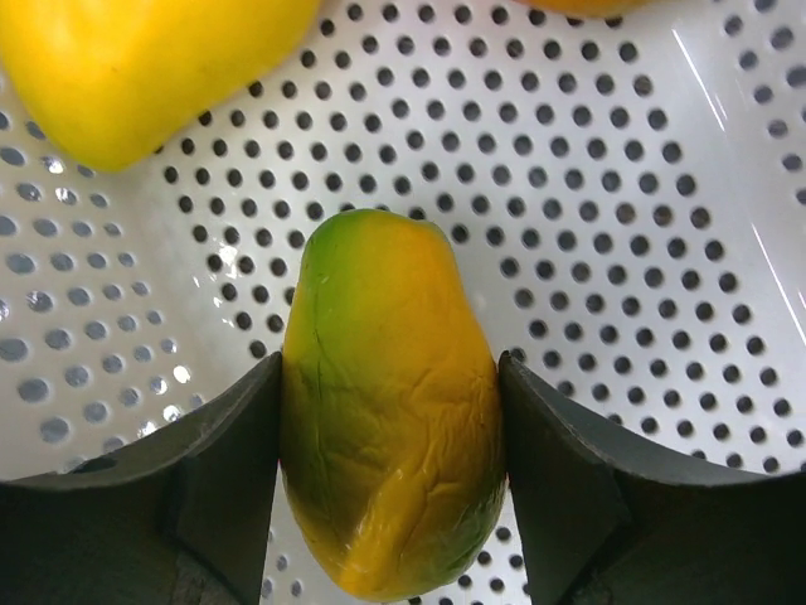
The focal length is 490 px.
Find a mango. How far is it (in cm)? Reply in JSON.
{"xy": [378, 454], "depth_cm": 11.1}
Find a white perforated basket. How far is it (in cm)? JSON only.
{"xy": [655, 189], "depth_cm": 16.6}
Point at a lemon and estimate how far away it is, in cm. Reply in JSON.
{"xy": [139, 63], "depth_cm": 12.9}
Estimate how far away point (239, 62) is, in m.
0.142
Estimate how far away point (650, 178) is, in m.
0.166
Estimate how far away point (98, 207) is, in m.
0.166
